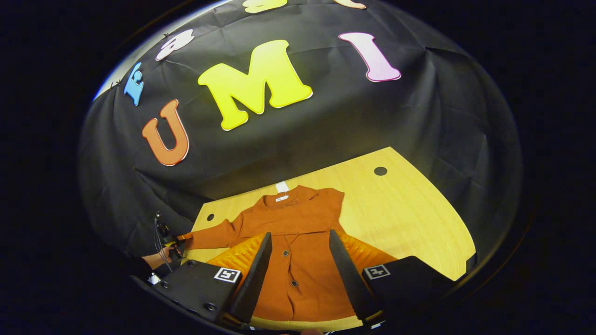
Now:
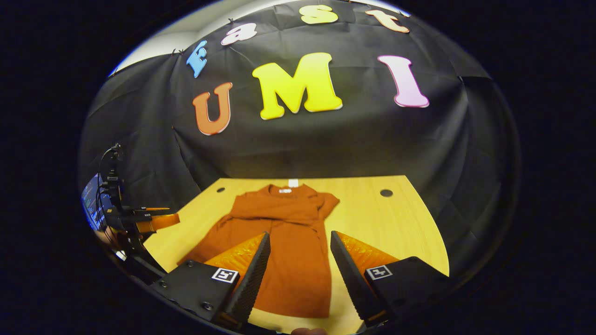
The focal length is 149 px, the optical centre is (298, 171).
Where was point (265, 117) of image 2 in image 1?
[228, 127]
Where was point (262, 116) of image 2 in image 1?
[224, 127]
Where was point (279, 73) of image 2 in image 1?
[230, 73]
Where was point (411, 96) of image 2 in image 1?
[383, 70]
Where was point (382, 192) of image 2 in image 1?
[376, 172]
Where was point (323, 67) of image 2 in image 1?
[281, 55]
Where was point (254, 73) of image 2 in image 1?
[200, 81]
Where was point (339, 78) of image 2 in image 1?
[302, 64]
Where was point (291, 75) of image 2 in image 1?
[245, 72]
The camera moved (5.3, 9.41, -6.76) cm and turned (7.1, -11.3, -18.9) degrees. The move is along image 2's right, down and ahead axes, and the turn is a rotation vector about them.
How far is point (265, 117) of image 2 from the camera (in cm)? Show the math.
Match in image 1: (228, 127)
Lens distortion: too large to triangulate
Depth by eye ~ 64.5 cm
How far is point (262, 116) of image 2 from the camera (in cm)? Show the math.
Match in image 1: (224, 127)
Lens distortion: too large to triangulate
Depth by eye ~ 64.7 cm
